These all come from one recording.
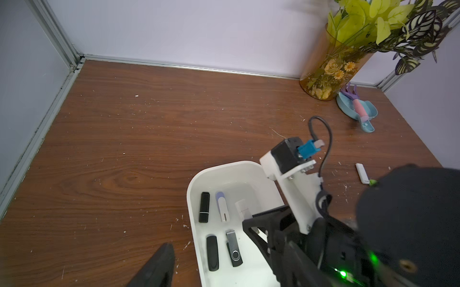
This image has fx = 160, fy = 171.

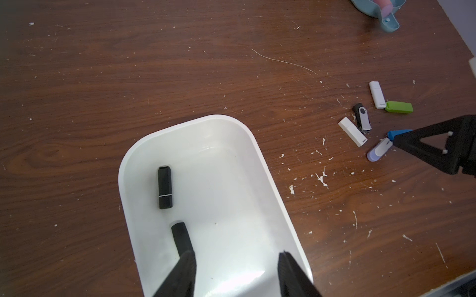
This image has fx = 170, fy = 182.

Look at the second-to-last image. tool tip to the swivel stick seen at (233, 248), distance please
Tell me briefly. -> 22.7 centimeters in a straight line.
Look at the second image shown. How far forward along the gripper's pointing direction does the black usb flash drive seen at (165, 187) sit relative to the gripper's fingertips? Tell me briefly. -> 13.4 centimeters more.
